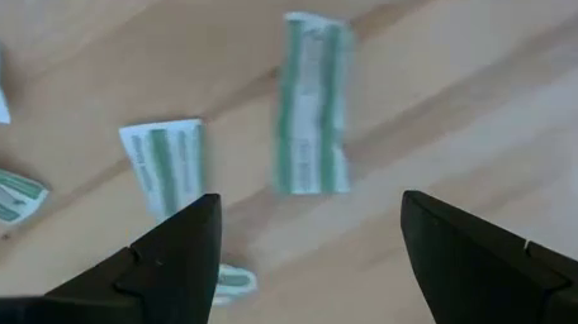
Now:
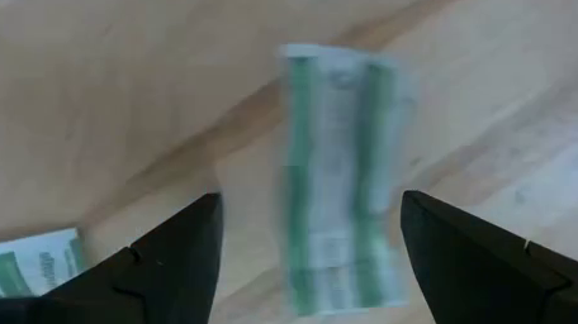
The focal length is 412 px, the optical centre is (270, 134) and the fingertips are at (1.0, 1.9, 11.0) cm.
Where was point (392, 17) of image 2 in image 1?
[396, 2]
